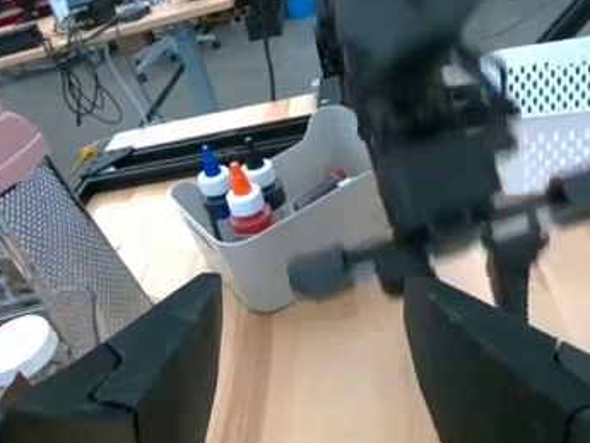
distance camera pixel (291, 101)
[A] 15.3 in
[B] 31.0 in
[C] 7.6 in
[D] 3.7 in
[B]

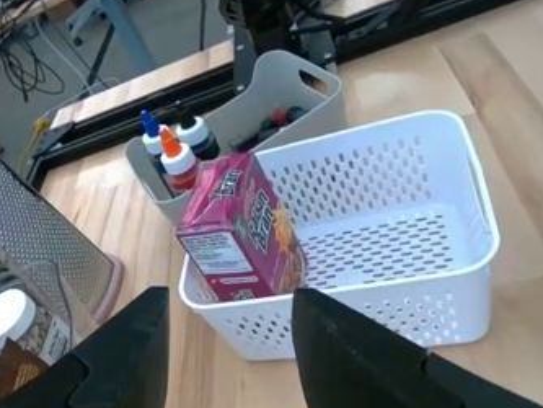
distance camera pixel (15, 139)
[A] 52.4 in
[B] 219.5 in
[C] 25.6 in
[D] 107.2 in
[D]

